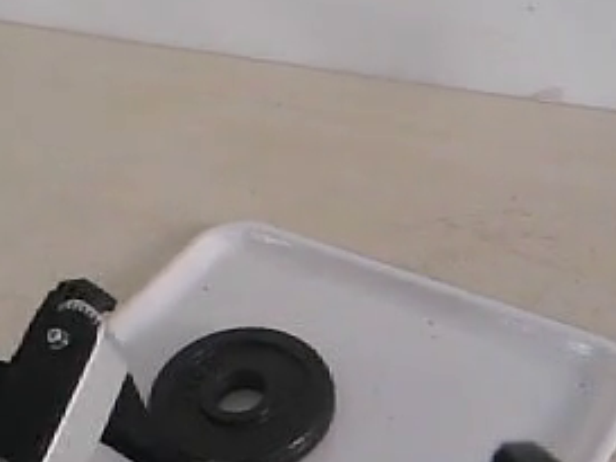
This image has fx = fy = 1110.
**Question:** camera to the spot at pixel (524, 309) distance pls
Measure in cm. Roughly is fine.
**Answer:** The spot at pixel (524, 309) appears at a camera distance of 59 cm.

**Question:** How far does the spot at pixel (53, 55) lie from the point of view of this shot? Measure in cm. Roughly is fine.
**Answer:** The depth of the spot at pixel (53, 55) is 87 cm.

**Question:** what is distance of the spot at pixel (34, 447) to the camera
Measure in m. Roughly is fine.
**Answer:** The distance from the camera to the spot at pixel (34, 447) is 0.34 m.

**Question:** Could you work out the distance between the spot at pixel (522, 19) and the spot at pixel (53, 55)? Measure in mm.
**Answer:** Taking depth into account, the spot at pixel (522, 19) and the spot at pixel (53, 55) are 373 mm apart.

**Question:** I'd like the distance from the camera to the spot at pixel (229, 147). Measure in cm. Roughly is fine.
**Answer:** The distance between the lens and the spot at pixel (229, 147) is 74 cm.

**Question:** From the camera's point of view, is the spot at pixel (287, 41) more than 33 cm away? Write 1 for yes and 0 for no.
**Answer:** 1

